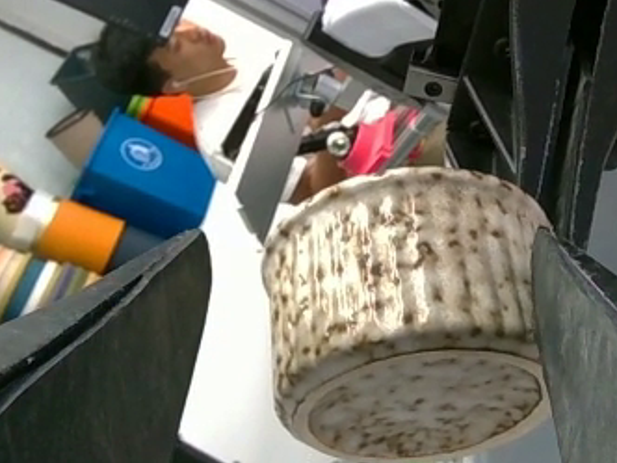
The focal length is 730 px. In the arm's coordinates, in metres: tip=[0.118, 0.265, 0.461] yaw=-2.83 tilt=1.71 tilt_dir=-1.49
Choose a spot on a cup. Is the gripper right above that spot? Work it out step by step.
Cup: pixel (407, 307)
Where the gripper would land: (366, 245)
Gap right in the picture ≈ 0.002 m
Gap up in the picture ≈ -0.014 m
Picture right, in the arm's axes = (cos(yaw), sin(yaw)) = (cos(-2.83), sin(-2.83)) = (-0.952, -0.307)
Picture up, in the arm's axes = (-sin(yaw), cos(yaw)) = (0.307, -0.952)
Move = gap right × picture right + gap up × picture up = 0.002 × (-0.952, -0.307) + (-0.014) × (0.307, -0.952) = (-0.006, 0.013) m
New position = tip + move = (0.118, 0.265) + (-0.006, 0.013) = (0.112, 0.278) m
Length of the move = √((-0.006)² + 0.013²) = 0.014 m
Lined up (within 0.02 m)? 0.014 < 0.02, so yes
